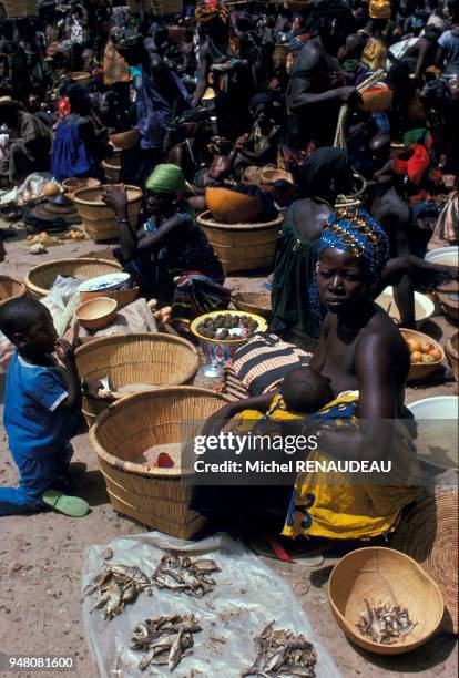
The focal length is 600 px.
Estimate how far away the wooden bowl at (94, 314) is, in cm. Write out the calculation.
Endpoints: (75, 314), (116, 314)
Real span ~ 28.1 cm
Span in pixels = 116 - 75 = 41 px
Distance = focal length * real span / span in pixels = 600 * 28.1 / 41 = 411.2 cm
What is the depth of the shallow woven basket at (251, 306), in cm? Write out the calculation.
Endpoints: (232, 303), (271, 304)
Real span ~ 31.2 cm
Span in pixels = sqrt((271 - 232)**2 + (304 - 303)**2) = 39 px
Distance = focal length * real span / span in pixels = 600 * 31.2 / 39 = 480.0 cm
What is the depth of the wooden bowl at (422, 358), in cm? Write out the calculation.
Endpoints: (414, 330), (414, 381)
Real span ~ 34.7 cm
Span in pixels = 381 - 330 = 51 px
Distance = focal length * real span / span in pixels = 600 * 34.7 / 51 = 408.2 cm
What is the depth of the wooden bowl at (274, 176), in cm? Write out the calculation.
Endpoints: (259, 176), (292, 176)
Real span ~ 37.8 cm
Span in pixels = 292 - 259 = 33 px
Distance = focal length * real span / span in pixels = 600 * 37.8 / 33 = 687.3 cm
